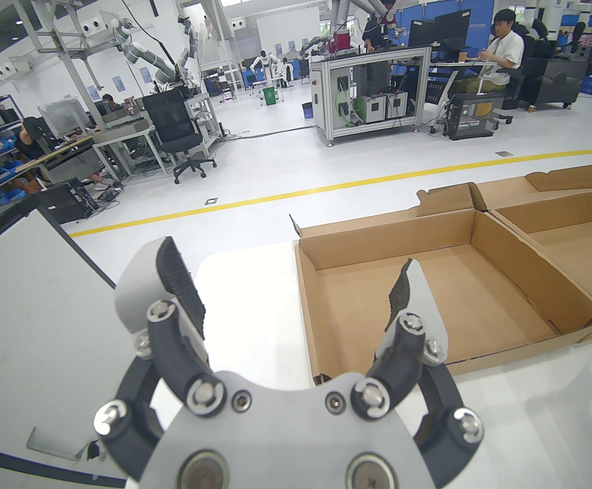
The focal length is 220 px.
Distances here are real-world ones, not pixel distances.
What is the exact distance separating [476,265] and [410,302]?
359 mm

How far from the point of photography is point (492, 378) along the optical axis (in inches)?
9.14

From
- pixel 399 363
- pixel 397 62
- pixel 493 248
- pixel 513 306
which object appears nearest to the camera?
pixel 399 363

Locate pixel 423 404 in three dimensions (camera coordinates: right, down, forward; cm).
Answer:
(14.8, 17.1, 23.0)

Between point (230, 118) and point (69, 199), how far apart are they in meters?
3.505

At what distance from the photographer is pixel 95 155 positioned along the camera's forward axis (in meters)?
3.128

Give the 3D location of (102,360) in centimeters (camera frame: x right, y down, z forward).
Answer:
(-40.5, 24.6, 45.6)

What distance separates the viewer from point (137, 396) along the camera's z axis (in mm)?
66

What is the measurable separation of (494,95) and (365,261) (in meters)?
3.309

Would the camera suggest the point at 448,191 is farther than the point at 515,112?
No

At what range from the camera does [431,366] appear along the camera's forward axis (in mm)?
78

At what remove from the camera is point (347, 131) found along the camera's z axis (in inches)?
108.32

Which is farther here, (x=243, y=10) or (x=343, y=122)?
(x=243, y=10)

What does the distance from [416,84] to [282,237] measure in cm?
269.8

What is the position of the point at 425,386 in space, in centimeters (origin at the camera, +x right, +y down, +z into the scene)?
(5.0, 5.0, 7.7)

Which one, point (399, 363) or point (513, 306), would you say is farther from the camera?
point (513, 306)

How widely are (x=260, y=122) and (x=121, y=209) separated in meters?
2.973

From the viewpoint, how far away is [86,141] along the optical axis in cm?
299.0

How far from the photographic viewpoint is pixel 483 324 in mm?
277

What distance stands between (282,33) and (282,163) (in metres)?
4.472

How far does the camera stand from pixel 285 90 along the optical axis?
5.655m

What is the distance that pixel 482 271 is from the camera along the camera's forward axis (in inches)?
13.35

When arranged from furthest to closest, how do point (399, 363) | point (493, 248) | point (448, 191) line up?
point (448, 191) → point (493, 248) → point (399, 363)
